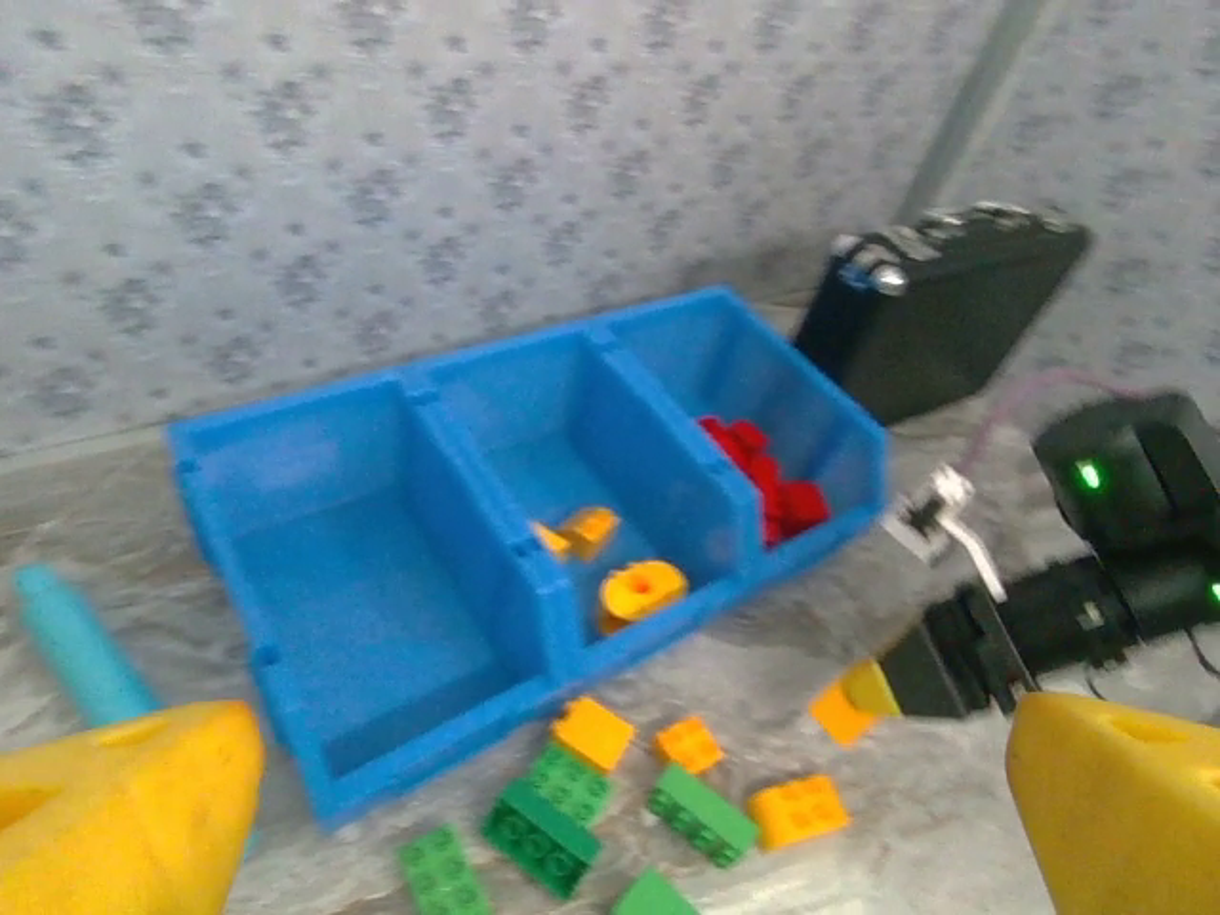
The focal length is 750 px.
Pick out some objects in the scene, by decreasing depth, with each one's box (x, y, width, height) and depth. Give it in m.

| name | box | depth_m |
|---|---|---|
| red toy block | [728, 419, 42, 35] | 0.665 |
| red toy block | [782, 480, 49, 56] | 0.617 |
| black case | [795, 202, 297, 223] | 0.601 |
| blue divided tray | [170, 288, 716, 539] | 0.540 |
| green toy block | [526, 743, 86, 82] | 0.441 |
| green toy block | [648, 764, 111, 103] | 0.437 |
| cyan cylinder | [15, 564, 147, 164] | 0.415 |
| green toy block | [482, 780, 118, 120] | 0.413 |
| green toy block | [398, 825, 94, 90] | 0.398 |

